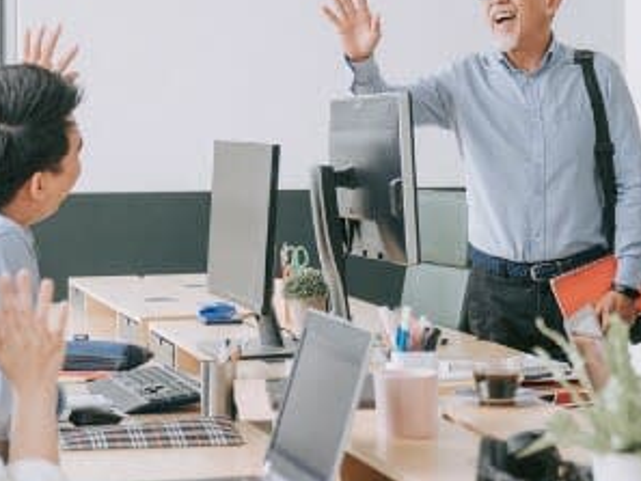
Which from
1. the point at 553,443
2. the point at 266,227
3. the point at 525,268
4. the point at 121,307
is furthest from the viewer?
the point at 121,307

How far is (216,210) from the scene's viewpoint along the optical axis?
4.34m

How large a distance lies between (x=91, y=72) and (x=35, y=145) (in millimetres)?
3742

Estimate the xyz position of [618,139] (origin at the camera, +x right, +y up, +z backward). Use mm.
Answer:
(815, 277, -4757)

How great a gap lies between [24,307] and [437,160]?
16.3 ft

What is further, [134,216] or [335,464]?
[134,216]

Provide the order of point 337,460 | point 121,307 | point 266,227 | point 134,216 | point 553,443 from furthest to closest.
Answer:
1. point 134,216
2. point 121,307
3. point 266,227
4. point 337,460
5. point 553,443

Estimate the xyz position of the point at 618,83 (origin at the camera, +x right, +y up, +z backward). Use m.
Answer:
(0.82, 0.43, -4.76)

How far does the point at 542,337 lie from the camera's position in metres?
4.56

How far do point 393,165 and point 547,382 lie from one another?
0.60 meters

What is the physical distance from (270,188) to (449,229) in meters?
1.21

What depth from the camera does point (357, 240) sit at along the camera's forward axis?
415 cm

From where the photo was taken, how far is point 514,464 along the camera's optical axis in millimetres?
2292

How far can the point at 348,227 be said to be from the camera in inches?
165

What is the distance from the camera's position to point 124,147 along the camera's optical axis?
6.88m

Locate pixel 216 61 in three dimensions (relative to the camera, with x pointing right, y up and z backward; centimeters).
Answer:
(-41, 71, -695)

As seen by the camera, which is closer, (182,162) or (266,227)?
(266,227)

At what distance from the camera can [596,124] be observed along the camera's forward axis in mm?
4738

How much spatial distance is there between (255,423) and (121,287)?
2.95m

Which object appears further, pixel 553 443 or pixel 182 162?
pixel 182 162

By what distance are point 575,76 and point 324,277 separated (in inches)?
39.8

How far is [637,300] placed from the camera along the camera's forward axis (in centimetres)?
458

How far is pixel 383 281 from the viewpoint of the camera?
7382 mm
